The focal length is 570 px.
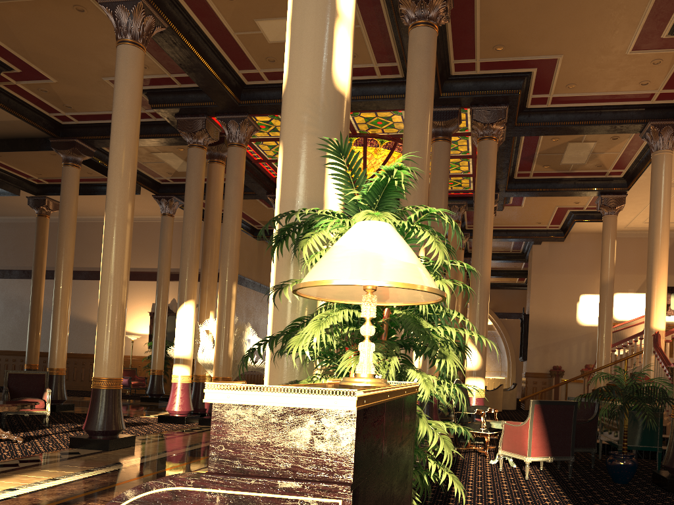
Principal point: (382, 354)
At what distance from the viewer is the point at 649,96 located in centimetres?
1008

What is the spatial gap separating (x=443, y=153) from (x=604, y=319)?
22.5ft

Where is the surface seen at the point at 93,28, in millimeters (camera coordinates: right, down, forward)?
(-4473, -4980, 8739)

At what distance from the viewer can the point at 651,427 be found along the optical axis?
725cm

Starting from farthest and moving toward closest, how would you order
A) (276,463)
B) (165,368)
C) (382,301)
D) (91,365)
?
1. (91,365)
2. (165,368)
3. (382,301)
4. (276,463)

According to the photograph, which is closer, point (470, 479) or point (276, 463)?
point (276, 463)

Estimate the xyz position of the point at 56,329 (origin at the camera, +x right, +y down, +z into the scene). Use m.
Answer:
(-7.03, -0.55, 12.36)

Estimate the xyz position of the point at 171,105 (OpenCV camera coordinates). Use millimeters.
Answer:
(-3990, -4642, 10665)

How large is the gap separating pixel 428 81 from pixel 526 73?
3412 millimetres

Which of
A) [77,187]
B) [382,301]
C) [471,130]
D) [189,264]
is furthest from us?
[77,187]

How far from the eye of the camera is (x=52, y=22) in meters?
8.61

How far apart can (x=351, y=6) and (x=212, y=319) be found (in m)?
9.64

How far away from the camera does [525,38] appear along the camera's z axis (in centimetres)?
852

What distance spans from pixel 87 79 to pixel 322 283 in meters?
11.4

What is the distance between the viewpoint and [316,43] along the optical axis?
2788 millimetres

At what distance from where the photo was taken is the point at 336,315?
2.08 meters

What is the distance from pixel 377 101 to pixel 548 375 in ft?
42.2

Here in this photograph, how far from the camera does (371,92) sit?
10.0 meters

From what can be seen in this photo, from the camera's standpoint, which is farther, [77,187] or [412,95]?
[77,187]

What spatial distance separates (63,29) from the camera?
879cm

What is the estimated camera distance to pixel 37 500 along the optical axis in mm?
4612

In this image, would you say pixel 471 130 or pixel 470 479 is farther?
pixel 471 130

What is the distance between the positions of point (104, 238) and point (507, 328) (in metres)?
26.1
